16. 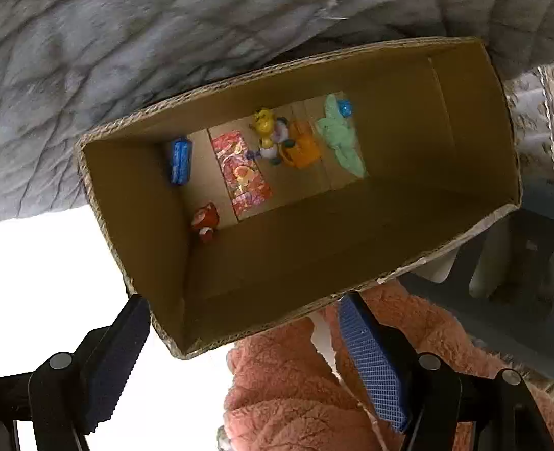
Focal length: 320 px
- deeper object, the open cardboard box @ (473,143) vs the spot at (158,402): the spot at (158,402)
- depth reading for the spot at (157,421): 67.8 cm
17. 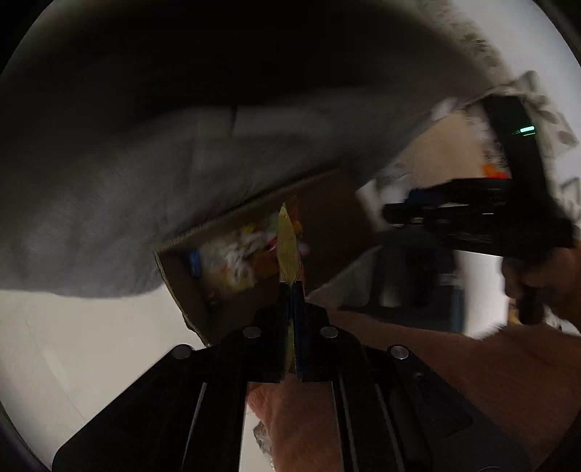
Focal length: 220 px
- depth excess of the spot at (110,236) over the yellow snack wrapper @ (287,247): 2.8 cm
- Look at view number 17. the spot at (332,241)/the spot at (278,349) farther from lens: the spot at (332,241)
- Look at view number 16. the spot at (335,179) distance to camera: 56.1 cm
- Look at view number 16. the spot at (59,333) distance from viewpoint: 58.0 cm
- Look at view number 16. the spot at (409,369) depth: 7.5 cm
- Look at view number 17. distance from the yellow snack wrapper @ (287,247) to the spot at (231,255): 58.0 cm
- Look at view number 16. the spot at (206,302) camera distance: 29.6 cm
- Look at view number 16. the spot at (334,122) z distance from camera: 53.0 cm
